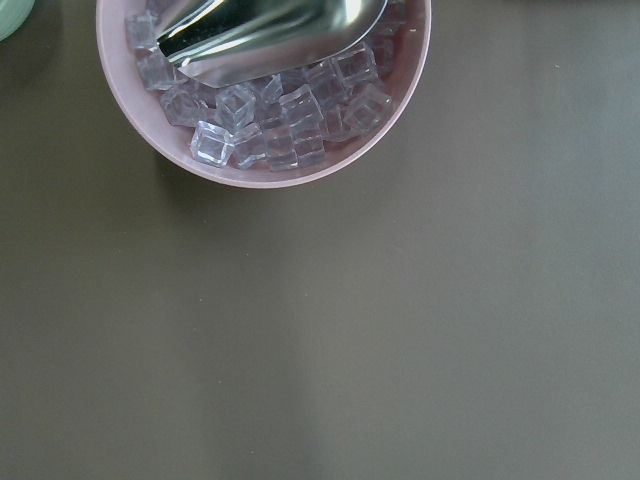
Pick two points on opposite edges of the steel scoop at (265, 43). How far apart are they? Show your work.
True span ≈ 12.2 cm
Edges: (158, 43), (355, 43)
Span in the image = 355 - 158 = 197 px
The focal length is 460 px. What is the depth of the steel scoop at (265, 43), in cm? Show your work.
Depth = focal length · true span / span in the image = 460 · 12.2 / 197 = 28.5 cm
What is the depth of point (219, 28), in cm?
28.1
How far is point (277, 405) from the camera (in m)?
0.38
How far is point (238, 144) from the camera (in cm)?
30.8
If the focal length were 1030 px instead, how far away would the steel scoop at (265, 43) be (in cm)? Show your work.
Depth = focal length · true span / span in the image = 1030 · 12.2 / 197 = 63.8 cm
